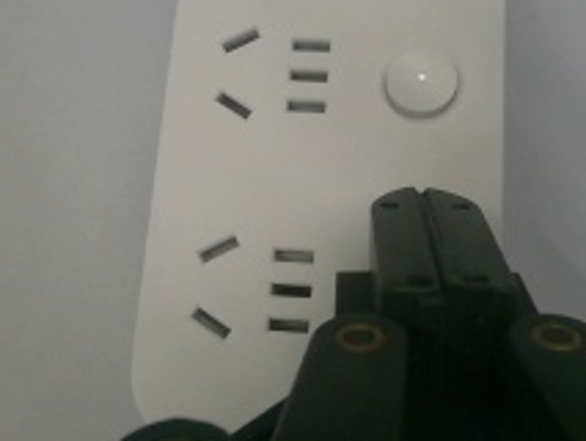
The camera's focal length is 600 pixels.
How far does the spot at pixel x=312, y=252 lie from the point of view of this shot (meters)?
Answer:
Roughly 0.108 meters from the viewpoint.
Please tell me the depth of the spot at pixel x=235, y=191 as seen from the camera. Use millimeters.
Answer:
The depth is 111 millimeters.
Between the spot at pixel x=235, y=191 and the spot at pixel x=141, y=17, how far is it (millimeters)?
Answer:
Looks like 69 millimeters.
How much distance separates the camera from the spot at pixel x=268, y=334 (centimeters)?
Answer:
10.6 centimeters from the camera.
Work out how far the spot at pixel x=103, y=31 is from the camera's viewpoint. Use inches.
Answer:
Maybe 6.1 inches.
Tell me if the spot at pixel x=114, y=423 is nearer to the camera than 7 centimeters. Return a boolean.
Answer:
false
